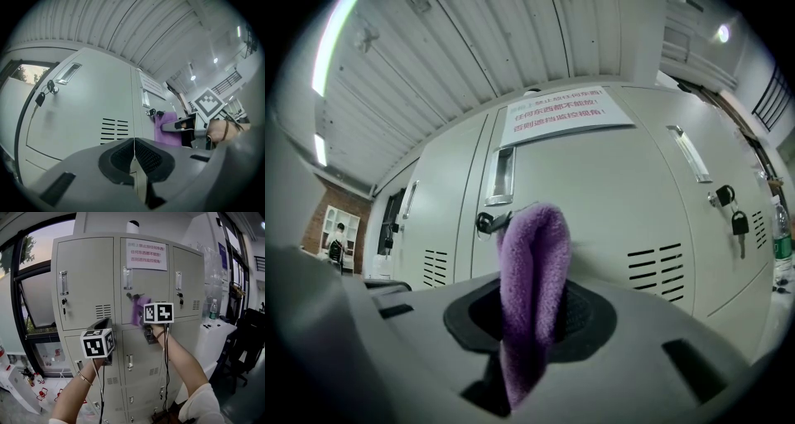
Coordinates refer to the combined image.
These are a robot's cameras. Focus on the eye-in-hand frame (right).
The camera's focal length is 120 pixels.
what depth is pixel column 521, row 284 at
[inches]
~2.5 inches.
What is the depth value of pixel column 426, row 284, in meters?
~0.156 meters.
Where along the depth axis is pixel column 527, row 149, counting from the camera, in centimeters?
~17.7 centimeters.
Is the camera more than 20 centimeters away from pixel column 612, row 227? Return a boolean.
False
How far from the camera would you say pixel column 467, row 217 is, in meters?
~0.169 meters.
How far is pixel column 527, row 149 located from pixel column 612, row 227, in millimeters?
~152 millimeters.
